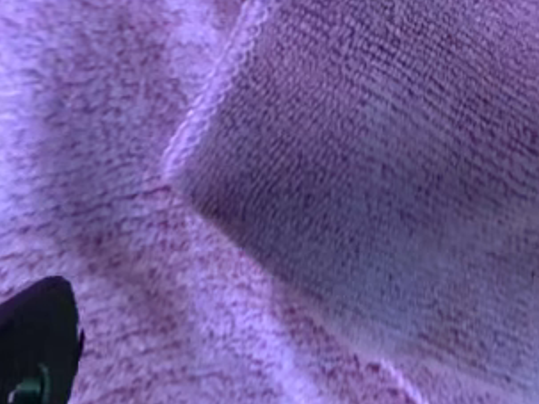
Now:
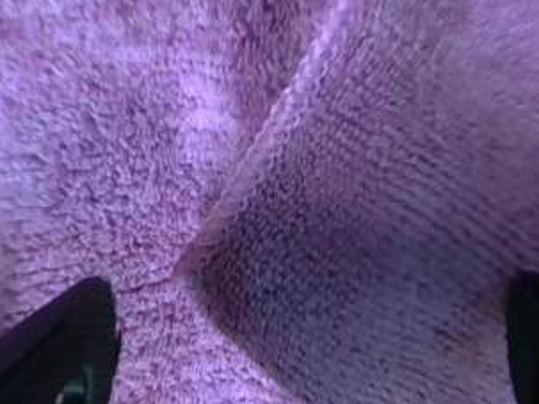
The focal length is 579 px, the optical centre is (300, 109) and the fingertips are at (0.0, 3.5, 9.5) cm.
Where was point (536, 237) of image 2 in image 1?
[489, 122]
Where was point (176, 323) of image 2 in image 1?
[170, 229]
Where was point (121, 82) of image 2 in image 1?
[110, 0]
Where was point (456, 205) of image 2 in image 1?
[413, 91]
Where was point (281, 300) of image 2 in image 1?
[257, 181]
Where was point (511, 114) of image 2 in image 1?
[467, 13]
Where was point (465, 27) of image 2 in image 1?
out of view
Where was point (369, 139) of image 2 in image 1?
[330, 29]
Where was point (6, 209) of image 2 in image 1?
[9, 119]
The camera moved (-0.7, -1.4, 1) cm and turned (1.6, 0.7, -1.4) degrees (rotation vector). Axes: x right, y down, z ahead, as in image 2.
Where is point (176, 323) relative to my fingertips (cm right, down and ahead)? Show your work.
Match in image 1: (170, 229)
Lens distortion: small
Without the rotation = (170, 229) rotated by (-1.6, -0.7, 1.4) degrees = (159, 243)
Disparity in y = 243 - 323 = -80 px
Pixels from centre = 243 - 109 = 134 px
Depth = (focal length * move down - pixels from centre * move ahead) / disparity = (579 * (-1.4) - 134 * 1) / (-80) = (-810.6 - 134) / (-80) = -944.6 / (-80) = 11.8 cm
Right of the camera = (x - centre x) * depth / focal length = (176 - 300) * 11.8 / 579 = -2.5 cm
Down from the camera = (y - centre y) * depth / focal length = (323 - 109) * 11.8 / 579 = 4.4 cm
Offset = (right, down, depth) - fingertips = (-2.5, 4.4, 11.8) - (0.0, 3.5, 9.5) = (-2.5, 0.9, 2.3) cm
If I closed now, would that point be between the fingertips? no
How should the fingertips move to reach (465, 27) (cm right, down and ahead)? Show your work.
Match in image 1: out of view, so can't triangulate
Depth by eye ≈ 10.6 cm
Right of the camera = (x - centre x) * depth / focal length = (465 - 300) * 10.6 / 579 = 3.0 cm
Down from the camera = (y - centre y) * depth / focal length = (27 - 109) * 10.6 / 579 = -1.5 cm
Offset = (right, down, depth) - fingertips = (3.0, -1.5, 10.6) - (0.0, 3.5, 9.5) = (3.0, -5.0, 1.1) cm
If I closed now, would that point be between the fingertips? no
